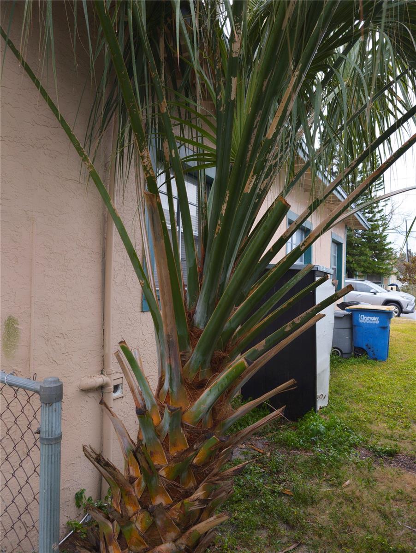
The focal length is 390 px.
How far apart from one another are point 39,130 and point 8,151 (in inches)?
11.3

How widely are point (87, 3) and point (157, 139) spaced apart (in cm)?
106

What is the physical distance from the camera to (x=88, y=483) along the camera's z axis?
2.97 m

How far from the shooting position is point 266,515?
3133 mm

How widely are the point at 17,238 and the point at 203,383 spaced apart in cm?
157

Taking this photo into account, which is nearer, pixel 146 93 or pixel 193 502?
pixel 193 502

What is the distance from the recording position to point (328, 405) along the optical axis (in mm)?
5664

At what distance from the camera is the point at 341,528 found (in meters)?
3.02

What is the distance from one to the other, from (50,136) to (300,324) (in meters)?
2.09

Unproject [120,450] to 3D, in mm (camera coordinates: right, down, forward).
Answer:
(-745, 1488, 3332)

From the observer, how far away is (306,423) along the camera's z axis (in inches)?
186

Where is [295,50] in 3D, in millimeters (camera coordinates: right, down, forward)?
(344, -889, 1532)

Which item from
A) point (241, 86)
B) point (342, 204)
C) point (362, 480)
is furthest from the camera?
point (362, 480)

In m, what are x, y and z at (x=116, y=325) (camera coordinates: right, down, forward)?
(-0.76, 0.40, 3.25)

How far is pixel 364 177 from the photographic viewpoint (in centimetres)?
325

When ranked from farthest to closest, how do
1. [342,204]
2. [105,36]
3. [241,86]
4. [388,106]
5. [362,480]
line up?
[362,480], [388,106], [241,86], [342,204], [105,36]

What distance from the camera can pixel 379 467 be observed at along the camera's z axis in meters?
4.04

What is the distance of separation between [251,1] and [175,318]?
6.61ft

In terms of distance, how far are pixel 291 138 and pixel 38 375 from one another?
2.18 metres

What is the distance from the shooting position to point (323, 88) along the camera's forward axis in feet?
7.39

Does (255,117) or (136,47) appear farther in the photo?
(136,47)

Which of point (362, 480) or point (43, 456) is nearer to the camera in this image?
point (43, 456)

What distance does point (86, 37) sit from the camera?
292 centimetres
